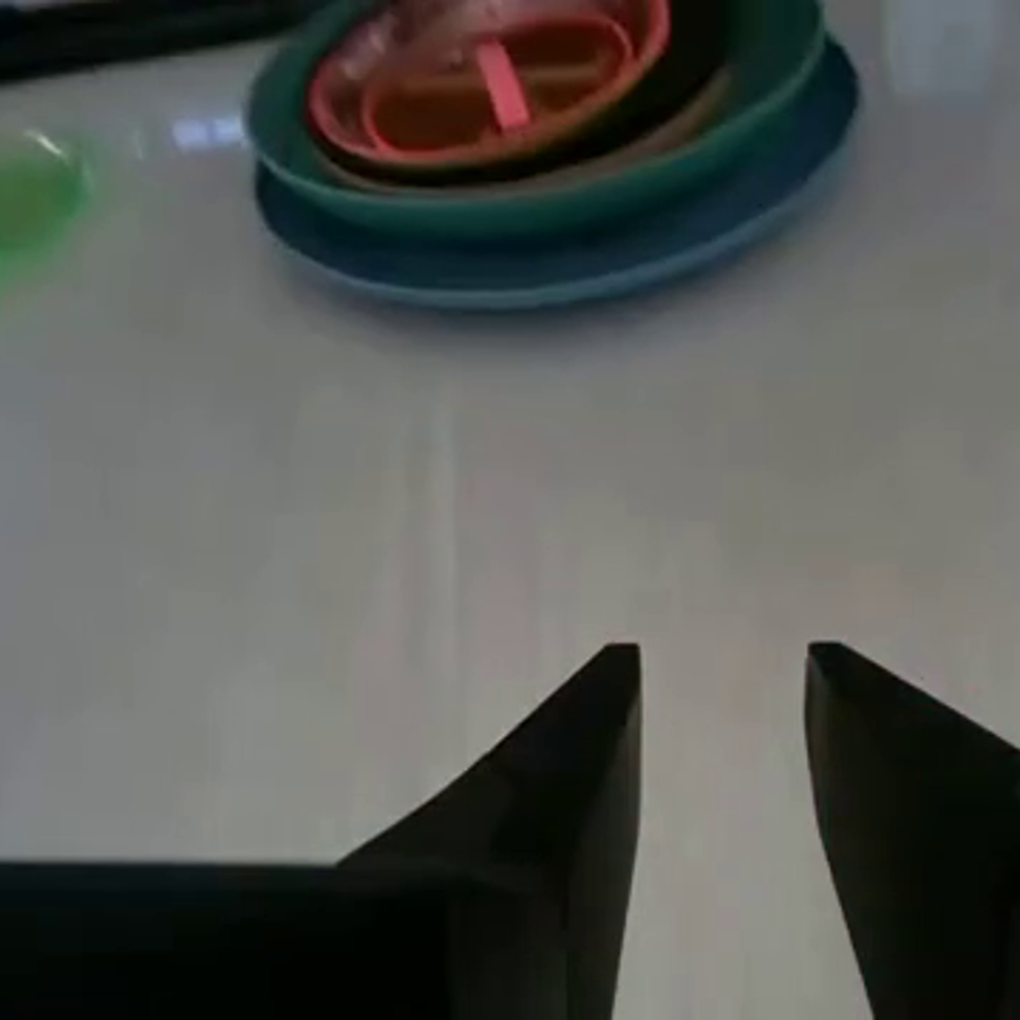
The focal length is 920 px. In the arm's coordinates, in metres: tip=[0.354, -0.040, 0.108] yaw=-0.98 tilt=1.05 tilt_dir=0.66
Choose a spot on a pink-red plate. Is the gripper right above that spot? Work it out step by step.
Pink-red plate: at (485, 72)
Going straight down, the gripper lands at: (744, 948)
Gap right in the picture ≈ -0.085 m
Gap up in the picture ≈ 0.347 m
Picture right, in the arm's axes = (cos(yaw), sin(yaw)) = (cos(-0.98), sin(-0.98)) = (0.557, -0.830)
Picture up, in the arm's axes = (-sin(yaw), cos(yaw)) = (0.830, 0.557)
Move = gap right × picture right + gap up × picture up = -0.085 × (0.557, -0.830) + 0.347 × (0.830, 0.557) = (0.241, 0.264) m
New position = tip + move = (0.354, -0.040) + (0.241, 0.264) = (0.595, 0.224) m
Length of the move = √(0.241² + 0.264²) = 0.357 m
Lined up (within 0.02 m)? 0.357 ≥ 0.02, so no
